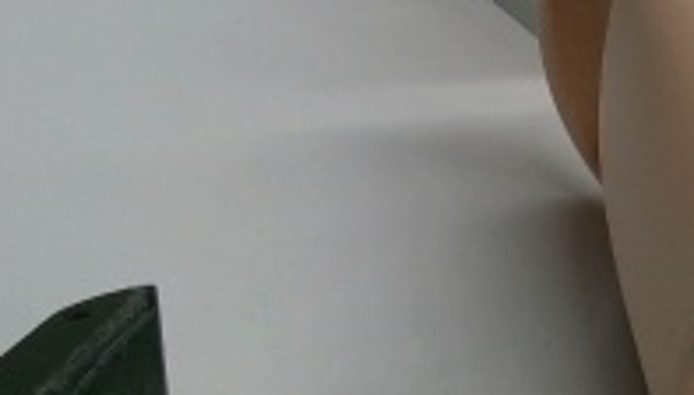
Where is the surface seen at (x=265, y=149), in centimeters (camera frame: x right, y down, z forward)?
(-2.3, -1.3, 23.0)

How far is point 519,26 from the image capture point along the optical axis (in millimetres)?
333

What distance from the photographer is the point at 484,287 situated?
19.3 cm

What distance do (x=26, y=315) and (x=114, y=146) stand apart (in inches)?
2.61

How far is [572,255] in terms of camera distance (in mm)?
209

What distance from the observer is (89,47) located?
0.866 feet

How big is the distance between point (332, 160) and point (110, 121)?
0.211 feet

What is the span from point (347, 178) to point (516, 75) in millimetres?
104

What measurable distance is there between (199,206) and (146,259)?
0.079ft

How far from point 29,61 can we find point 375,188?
4.58 inches

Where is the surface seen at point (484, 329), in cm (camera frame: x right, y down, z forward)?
(3.3, 3.2, 18.1)

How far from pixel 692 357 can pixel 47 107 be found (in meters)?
0.19

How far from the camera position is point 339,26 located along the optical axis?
0.30 metres

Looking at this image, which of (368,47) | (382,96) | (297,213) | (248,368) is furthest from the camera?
(368,47)

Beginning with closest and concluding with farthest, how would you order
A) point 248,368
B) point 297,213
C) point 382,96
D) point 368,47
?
point 248,368 → point 297,213 → point 382,96 → point 368,47

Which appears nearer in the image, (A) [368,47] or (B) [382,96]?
(B) [382,96]

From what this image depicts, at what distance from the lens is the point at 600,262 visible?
0.21 metres

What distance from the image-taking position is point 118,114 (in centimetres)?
23.3

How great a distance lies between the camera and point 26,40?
261 mm

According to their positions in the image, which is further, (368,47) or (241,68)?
(368,47)

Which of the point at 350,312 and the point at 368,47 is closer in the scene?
the point at 350,312

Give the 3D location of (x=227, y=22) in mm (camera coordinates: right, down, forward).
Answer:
(-43, -63, 294)

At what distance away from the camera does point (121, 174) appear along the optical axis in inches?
8.32
